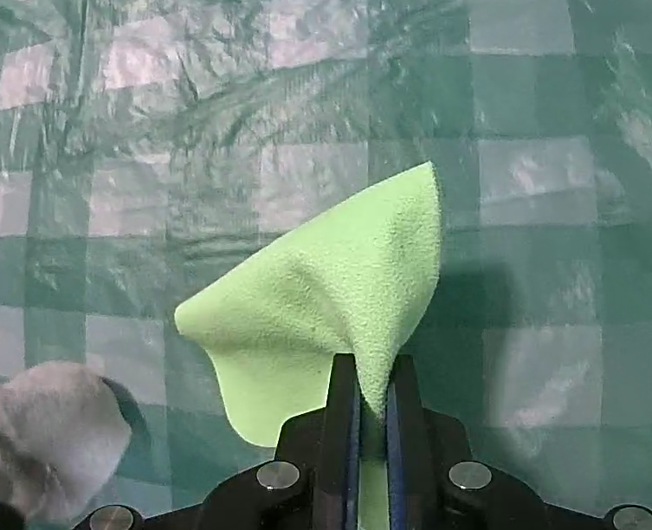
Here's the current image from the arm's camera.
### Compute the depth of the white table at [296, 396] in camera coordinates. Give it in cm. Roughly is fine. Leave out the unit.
not in this picture

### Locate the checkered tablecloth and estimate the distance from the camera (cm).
[564, 22], 15 centimetres

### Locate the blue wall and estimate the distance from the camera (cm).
no blue wall in view

